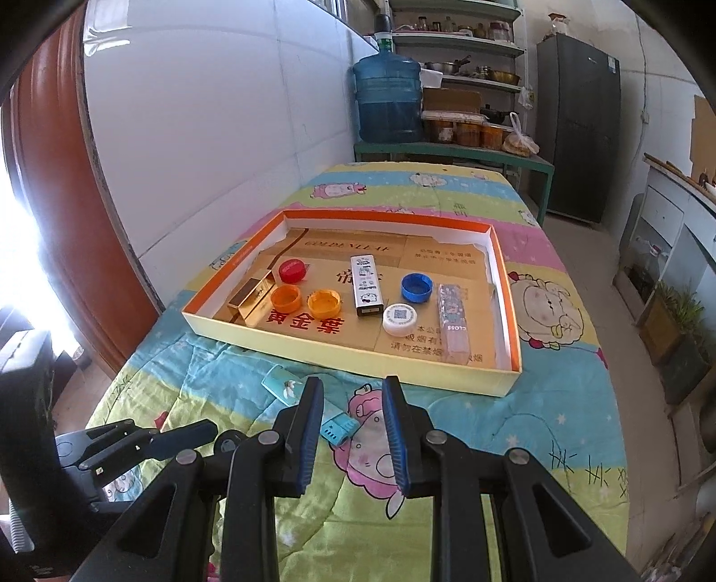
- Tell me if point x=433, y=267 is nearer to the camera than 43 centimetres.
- Yep
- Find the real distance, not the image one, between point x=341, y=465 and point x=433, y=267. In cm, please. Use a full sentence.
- The distance separating point x=341, y=465 and point x=433, y=267 is roughly 23 centimetres.
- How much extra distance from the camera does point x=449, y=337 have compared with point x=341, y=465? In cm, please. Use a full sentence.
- The range offset of point x=449, y=337 beyond point x=341, y=465 is 5 centimetres.
